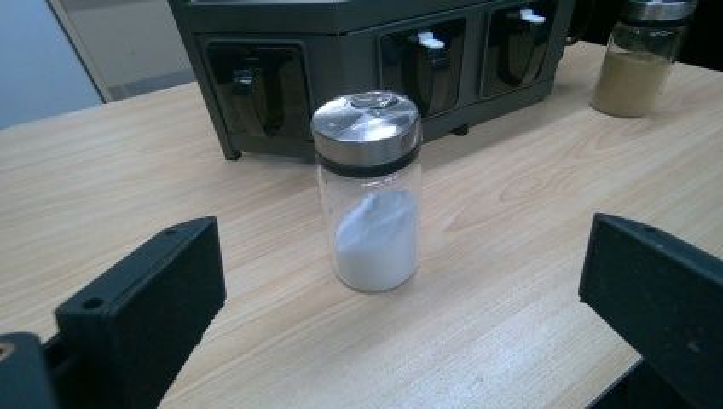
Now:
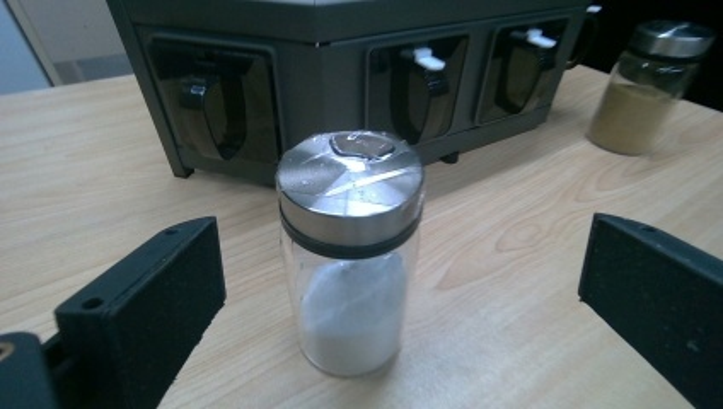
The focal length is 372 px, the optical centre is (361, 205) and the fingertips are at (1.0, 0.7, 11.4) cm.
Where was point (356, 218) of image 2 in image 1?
[368, 142]
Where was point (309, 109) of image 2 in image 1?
[334, 89]
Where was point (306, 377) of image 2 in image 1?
[340, 294]
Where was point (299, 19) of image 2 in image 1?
[322, 16]
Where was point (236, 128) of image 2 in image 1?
[275, 114]
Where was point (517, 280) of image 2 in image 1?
[518, 221]
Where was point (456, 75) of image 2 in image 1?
[457, 55]
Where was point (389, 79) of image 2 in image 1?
[400, 62]
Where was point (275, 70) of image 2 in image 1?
[305, 59]
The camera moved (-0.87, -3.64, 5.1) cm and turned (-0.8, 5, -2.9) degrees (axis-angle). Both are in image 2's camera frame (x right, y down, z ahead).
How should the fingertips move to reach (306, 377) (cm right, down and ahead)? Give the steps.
Same point in image 1: (340, 294)
Lens distortion: small
Without the rotation = (340, 294) rotated by (0.8, -5, 2.9) degrees = (303, 287)
Shift in y = 287 - 377 = -90 px
Pixels from centre = 287 - 205 = 82 px
Depth = (focal length * move down - pixels from centre * move ahead) / shift = (372 * (-3.64) - 82 * 5.1) / (-90) = (-1354.08 - 418.2) / (-90) = -1772.28 / (-90) = 19.7 cm
Right of the camera = (x - centre x) * depth / focal length = (306 - 361) * 19.7 / 372 = -2.9 cm
Down from the camera = (y - centre y) * depth / focal length = (377 - 205) * 19.7 / 372 = 9.1 cm
Offset = (right, down, depth) - fingertips = (-2.9, 9.1, 19.7) - (1.0, 0.7, 11.4) = (-3.9, 8.4, 8.3) cm
Between the fingers? no
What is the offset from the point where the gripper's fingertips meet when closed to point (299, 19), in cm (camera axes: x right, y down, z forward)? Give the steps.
Same point in image 1: (322, 16)
Lens distortion: small, but there's too little parallax to triangulate reliably
Depth ~ 23.5 cm
Right of the camera = (x - centre x) * depth / focal length = (299 - 361) * 23.5 / 372 = -3.9 cm
Down from the camera = (y - centre y) * depth / focal length = (19 - 205) * 23.5 / 372 = -11.8 cm
Offset = (right, down, depth) - fingertips = (-3.9, -11.8, 23.5) - (1.0, 0.7, 11.4) = (-4.9, -12.5, 12.1) cm
Between the fingers? no
